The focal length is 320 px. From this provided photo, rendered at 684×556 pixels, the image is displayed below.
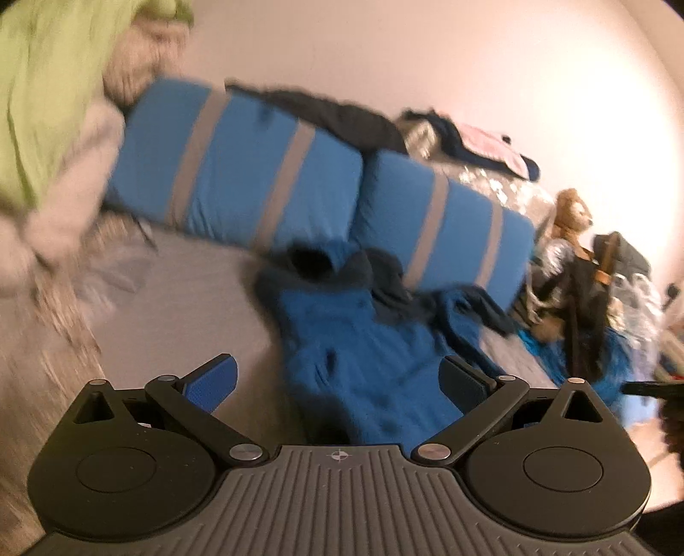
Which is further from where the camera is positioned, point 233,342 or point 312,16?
point 312,16

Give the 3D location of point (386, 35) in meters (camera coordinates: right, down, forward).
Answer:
(0.137, -0.782, 0.756)

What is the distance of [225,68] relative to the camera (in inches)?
29.00

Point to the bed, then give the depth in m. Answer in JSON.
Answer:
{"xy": [184, 317], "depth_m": 0.409}

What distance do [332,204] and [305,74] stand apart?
0.48 metres

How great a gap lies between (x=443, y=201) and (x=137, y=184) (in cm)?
68.1

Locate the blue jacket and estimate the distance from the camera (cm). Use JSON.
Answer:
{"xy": [364, 364], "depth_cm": 46.4}

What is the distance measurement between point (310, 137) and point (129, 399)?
0.64 m

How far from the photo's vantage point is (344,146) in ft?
2.18

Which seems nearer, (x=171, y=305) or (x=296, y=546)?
(x=296, y=546)

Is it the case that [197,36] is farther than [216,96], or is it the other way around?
[197,36]

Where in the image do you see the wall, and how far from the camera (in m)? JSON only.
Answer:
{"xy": [428, 64], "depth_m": 0.817}

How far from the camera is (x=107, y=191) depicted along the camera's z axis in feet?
1.49

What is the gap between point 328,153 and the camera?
25.25 inches

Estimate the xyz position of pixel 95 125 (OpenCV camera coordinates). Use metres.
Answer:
(-0.387, -0.249, 0.329)

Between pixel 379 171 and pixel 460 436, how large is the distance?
2.262ft

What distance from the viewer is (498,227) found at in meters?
0.79

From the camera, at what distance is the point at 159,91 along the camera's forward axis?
18.28 inches

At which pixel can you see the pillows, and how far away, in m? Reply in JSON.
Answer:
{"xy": [240, 163], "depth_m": 0.560}

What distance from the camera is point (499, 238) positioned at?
791 millimetres

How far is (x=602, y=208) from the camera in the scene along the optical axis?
45.58 inches
